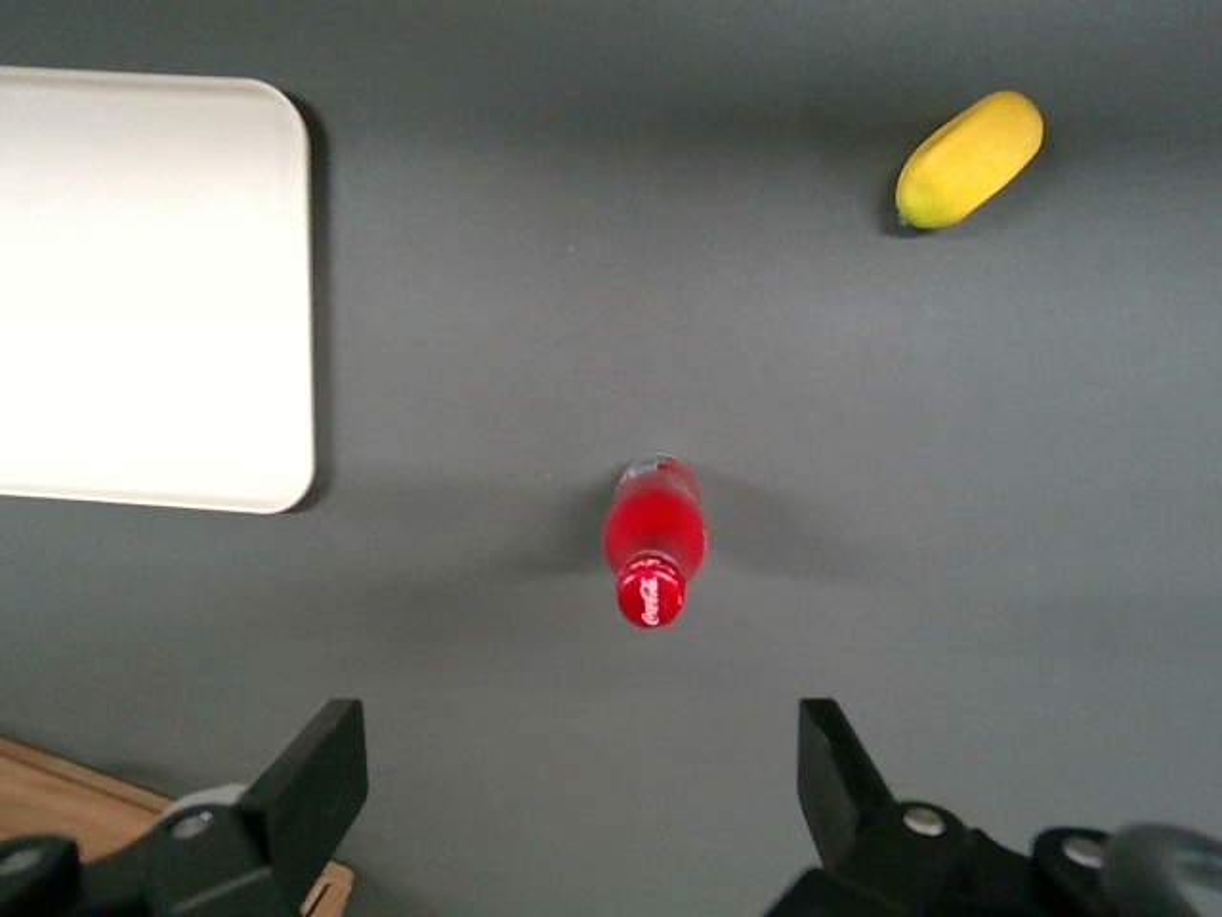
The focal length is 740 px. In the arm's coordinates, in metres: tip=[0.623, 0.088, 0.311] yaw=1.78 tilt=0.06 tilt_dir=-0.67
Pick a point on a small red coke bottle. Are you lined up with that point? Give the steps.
Small red coke bottle: pixel (655, 524)
Where the gripper would land: (625, 476)
Gap right in the picture ≈ 0.017 m
Gap up in the picture ≈ -0.008 m
Picture right, in the arm's axes = (cos(yaw), sin(yaw)) = (cos(1.78), sin(1.78)) = (-0.208, 0.978)
Picture up, in the arm's axes = (-sin(yaw), cos(yaw)) = (-0.978, -0.208)
Move = gap right × picture right + gap up × picture up = 0.017 × (-0.208, 0.978) + (-0.008) × (-0.978, -0.208) = (0.004, 0.018) m
Target = tip + move = (0.623, 0.088) + (0.004, 0.018) = (0.627, 0.106) m
Distance to move = √(0.004² + 0.018²) = 0.018 m
Lined up (within 0.02 m)? 0.018 < 0.02, so yes
